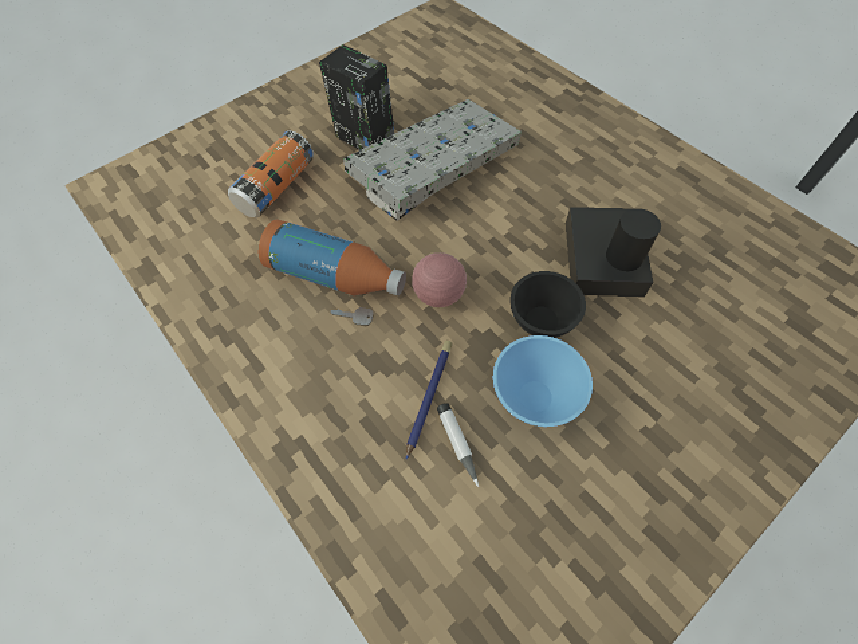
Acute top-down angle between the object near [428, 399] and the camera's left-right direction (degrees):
71
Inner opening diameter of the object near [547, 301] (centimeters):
7.7
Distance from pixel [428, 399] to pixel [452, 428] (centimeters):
4.5
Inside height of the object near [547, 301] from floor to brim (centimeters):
4.3
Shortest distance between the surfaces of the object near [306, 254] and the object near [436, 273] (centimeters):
0.9
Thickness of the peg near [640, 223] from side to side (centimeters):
4.5
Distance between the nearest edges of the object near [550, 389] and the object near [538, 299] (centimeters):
0.8
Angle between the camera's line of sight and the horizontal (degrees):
60
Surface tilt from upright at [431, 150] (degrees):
80
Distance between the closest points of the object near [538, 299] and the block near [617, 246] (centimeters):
1.6
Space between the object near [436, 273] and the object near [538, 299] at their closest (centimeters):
5.6
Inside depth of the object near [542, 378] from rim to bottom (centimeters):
4.9
